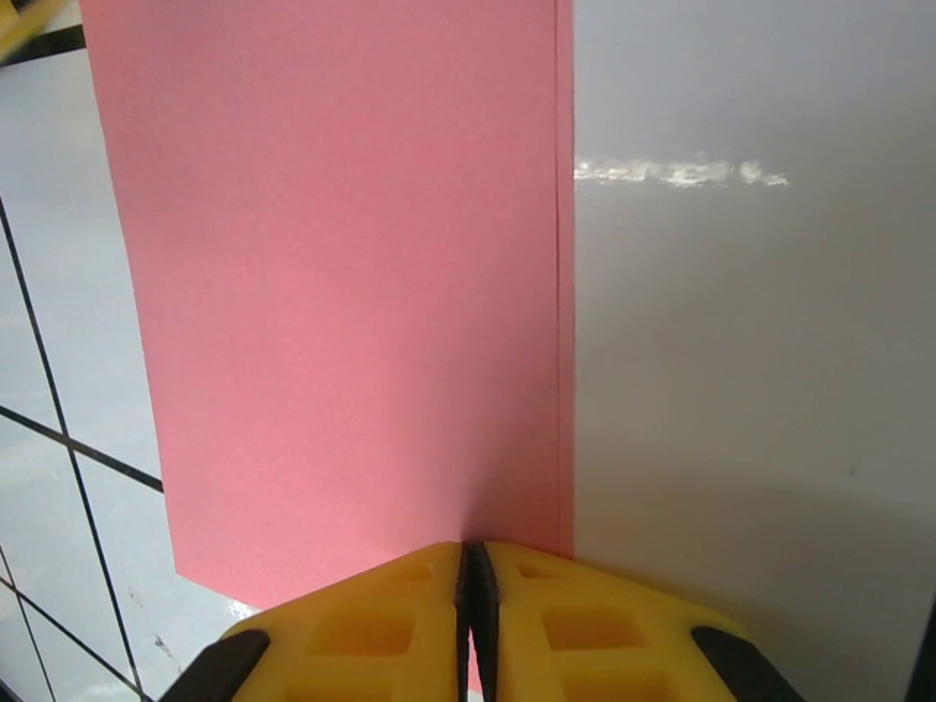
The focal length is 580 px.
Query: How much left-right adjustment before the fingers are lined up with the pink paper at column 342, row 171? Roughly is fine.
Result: left: 0.02 m
